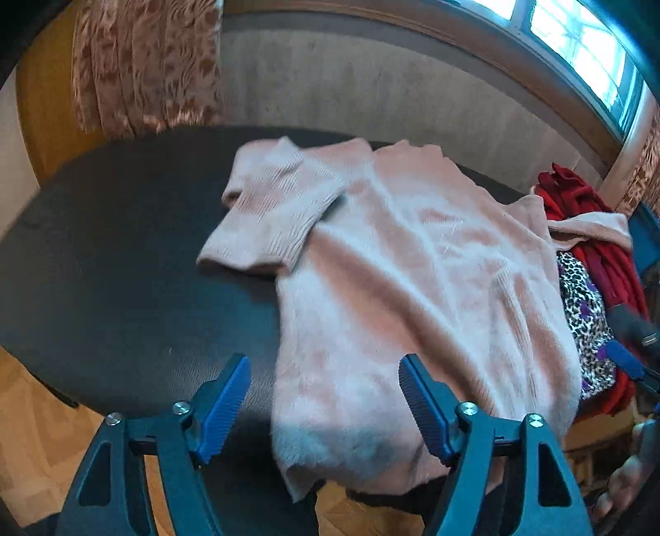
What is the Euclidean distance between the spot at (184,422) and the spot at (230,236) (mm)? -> 204
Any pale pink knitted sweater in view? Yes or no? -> Yes
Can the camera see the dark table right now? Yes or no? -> Yes
